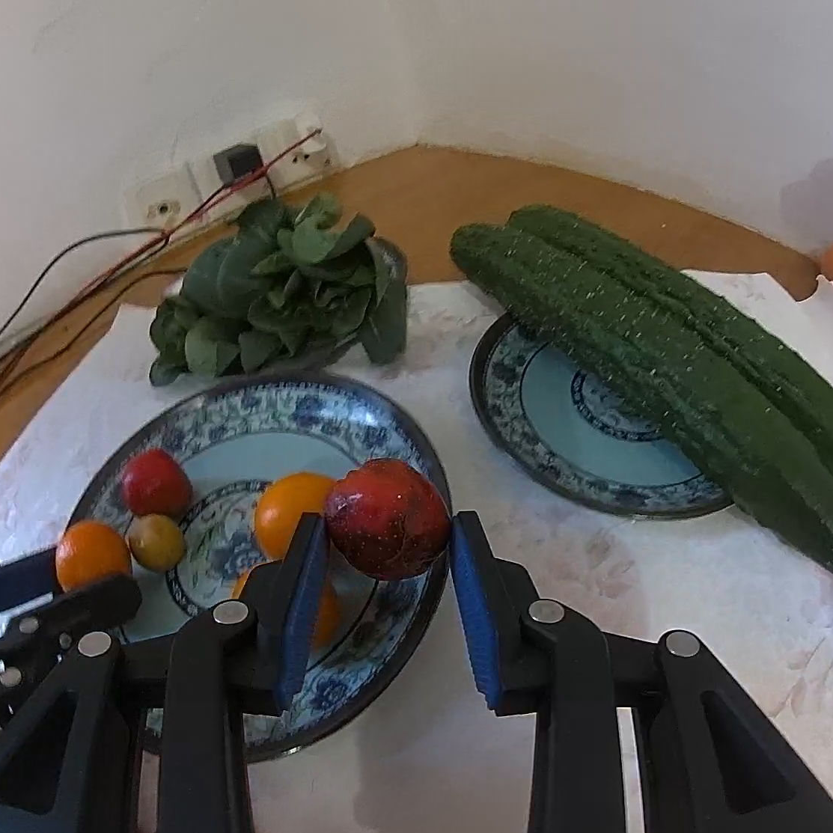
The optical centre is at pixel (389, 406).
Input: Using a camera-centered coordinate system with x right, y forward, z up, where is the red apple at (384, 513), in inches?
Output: (-0.1, 4.4, -1.0)
